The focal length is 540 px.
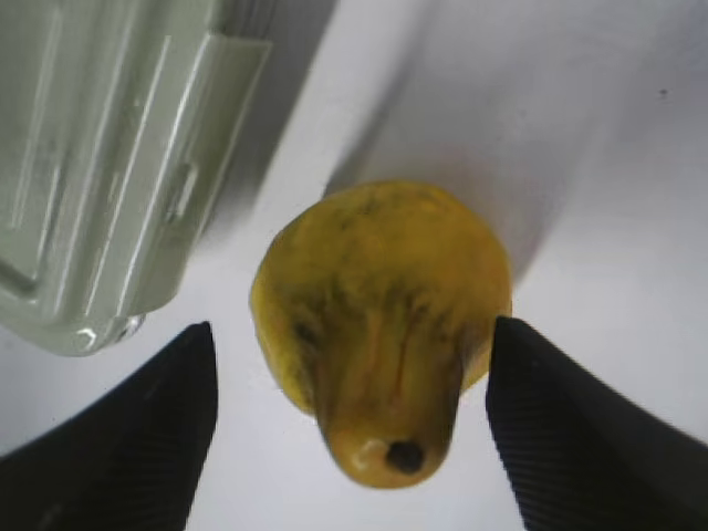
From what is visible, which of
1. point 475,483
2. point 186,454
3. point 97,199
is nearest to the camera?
point 186,454

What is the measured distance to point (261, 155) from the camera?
0.628 ft

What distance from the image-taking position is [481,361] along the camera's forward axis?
134 millimetres

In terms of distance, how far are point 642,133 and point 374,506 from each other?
17.0 centimetres

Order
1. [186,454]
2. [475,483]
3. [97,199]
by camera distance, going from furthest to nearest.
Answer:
[475,483]
[97,199]
[186,454]

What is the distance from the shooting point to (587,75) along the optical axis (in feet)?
0.49

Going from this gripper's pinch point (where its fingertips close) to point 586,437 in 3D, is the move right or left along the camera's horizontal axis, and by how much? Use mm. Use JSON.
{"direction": "right", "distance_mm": 34}

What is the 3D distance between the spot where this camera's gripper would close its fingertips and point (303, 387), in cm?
1.8

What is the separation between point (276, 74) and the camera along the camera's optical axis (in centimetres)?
18.1

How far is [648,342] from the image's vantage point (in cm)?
16.6

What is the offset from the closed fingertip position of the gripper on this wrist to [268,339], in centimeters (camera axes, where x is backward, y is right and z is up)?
(-2.4, -2.2, 0.0)

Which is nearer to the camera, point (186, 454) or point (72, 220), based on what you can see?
point (186, 454)

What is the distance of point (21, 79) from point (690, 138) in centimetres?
17.6

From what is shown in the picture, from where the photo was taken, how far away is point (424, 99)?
6.58 inches

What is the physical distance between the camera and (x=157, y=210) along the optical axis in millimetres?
144

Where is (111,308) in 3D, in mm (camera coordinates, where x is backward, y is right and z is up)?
(-160, -72, -18)

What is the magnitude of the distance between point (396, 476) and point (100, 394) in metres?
0.20

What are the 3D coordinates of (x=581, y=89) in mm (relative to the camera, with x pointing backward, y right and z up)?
(-152, 62, 43)

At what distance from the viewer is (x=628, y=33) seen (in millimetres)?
144

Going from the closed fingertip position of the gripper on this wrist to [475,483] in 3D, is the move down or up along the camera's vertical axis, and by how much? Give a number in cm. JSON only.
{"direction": "down", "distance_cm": 6.3}

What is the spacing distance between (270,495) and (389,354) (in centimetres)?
16.0

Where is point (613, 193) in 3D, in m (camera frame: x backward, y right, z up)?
(-0.157, 0.074, 0.015)

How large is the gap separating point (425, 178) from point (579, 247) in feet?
0.17

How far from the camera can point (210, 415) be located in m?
0.12

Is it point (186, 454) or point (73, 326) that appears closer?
point (186, 454)

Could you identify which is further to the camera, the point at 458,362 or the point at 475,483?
the point at 475,483

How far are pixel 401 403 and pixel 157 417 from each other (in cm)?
4.4
